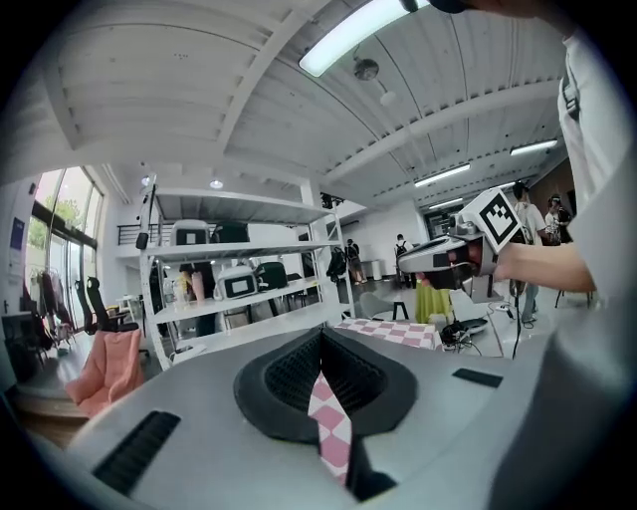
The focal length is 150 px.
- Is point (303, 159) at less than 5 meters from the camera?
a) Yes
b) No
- a
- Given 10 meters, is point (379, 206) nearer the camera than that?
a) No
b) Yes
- b
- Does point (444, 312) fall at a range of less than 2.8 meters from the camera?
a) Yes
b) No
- a
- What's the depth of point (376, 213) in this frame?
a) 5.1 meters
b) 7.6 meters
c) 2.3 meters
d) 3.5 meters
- a
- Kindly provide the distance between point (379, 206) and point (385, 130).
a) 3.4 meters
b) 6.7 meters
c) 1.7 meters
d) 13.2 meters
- a
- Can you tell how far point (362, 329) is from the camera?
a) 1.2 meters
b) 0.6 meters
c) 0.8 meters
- c
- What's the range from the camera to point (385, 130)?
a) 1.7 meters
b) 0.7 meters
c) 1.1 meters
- a
